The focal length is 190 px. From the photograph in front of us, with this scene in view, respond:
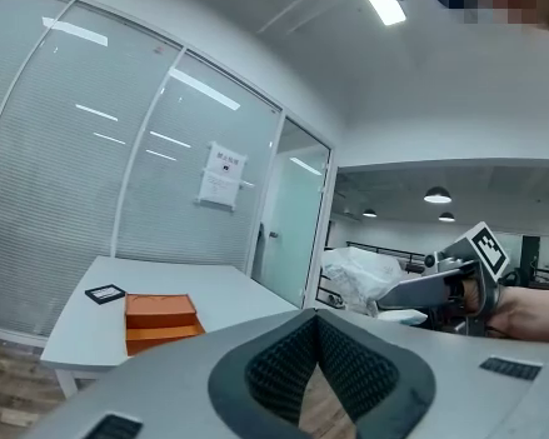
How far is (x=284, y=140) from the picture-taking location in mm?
2023

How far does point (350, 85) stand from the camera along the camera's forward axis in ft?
7.918

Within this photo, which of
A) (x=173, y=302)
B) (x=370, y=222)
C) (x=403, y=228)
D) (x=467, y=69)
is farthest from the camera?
(x=370, y=222)

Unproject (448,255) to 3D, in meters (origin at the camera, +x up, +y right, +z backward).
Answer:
(-0.051, 0.221, -0.178)

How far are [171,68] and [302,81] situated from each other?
56.55 inches

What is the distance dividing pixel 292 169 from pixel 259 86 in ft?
3.177

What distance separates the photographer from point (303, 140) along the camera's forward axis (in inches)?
85.18

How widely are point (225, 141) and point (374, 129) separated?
1881mm

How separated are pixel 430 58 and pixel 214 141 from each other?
9.207ft

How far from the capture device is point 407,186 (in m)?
4.651

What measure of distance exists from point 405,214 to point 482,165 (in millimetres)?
4029

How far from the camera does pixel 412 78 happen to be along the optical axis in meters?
1.713

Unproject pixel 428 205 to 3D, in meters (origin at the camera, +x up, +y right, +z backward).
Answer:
(0.374, 4.424, -4.314)

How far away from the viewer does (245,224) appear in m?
1.751

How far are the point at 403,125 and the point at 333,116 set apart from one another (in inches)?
37.69

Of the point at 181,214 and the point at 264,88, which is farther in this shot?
the point at 264,88

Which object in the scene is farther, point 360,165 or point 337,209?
point 337,209

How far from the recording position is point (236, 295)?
102.8 cm

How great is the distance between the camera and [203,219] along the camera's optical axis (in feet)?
4.981

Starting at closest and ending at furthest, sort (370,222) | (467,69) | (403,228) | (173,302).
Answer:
(173,302) < (467,69) < (403,228) < (370,222)

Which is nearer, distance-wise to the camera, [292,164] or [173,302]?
[173,302]

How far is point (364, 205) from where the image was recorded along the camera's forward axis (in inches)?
215.64

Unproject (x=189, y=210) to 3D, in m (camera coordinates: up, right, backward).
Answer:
(0.063, -0.656, -1.450)
